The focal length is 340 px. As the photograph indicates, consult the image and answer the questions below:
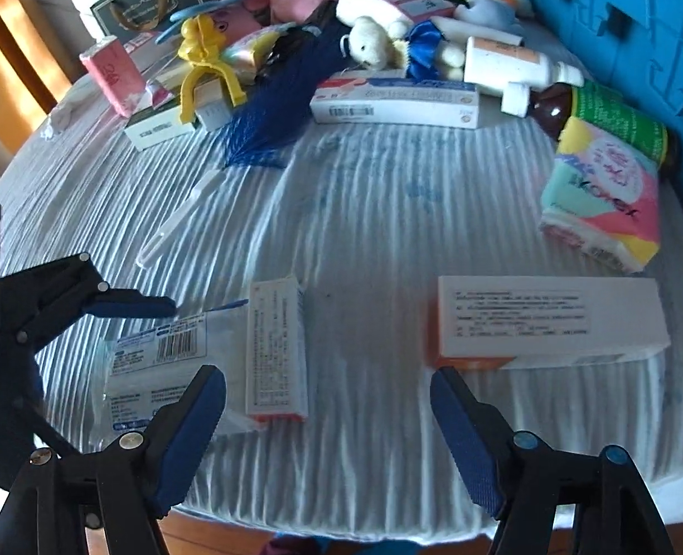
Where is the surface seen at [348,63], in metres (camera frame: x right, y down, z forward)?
(0.009, -0.199, 0.277)

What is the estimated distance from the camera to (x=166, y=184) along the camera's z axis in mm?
265

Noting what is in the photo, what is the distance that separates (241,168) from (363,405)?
7.80 inches

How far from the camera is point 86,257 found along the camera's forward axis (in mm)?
169

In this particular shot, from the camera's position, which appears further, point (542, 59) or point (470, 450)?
point (542, 59)

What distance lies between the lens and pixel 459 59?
0.228 m

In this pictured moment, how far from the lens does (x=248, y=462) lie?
0.149m

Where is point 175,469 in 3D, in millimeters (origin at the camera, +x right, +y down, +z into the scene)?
(-40, 47, 67)

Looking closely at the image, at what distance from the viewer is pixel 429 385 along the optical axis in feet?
0.508

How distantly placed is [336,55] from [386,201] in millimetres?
177

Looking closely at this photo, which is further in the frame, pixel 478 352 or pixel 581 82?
pixel 581 82

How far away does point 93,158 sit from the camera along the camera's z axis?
1.097 ft

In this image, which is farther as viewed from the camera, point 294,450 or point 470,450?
point 294,450

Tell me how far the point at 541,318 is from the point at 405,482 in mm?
96

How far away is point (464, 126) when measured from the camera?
0.233m

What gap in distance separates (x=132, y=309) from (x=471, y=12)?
1.369ft

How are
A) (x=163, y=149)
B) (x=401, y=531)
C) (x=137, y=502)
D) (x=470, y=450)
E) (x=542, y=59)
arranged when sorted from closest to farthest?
1. (x=137, y=502)
2. (x=470, y=450)
3. (x=401, y=531)
4. (x=542, y=59)
5. (x=163, y=149)

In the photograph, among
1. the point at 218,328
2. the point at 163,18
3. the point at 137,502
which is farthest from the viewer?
the point at 163,18

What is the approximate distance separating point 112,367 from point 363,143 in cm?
23.2

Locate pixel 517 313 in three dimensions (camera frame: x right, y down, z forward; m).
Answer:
(0.080, 0.016, 0.141)

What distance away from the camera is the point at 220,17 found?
1.110 ft

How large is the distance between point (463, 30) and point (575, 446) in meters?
0.341

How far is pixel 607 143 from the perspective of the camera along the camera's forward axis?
0.495 feet
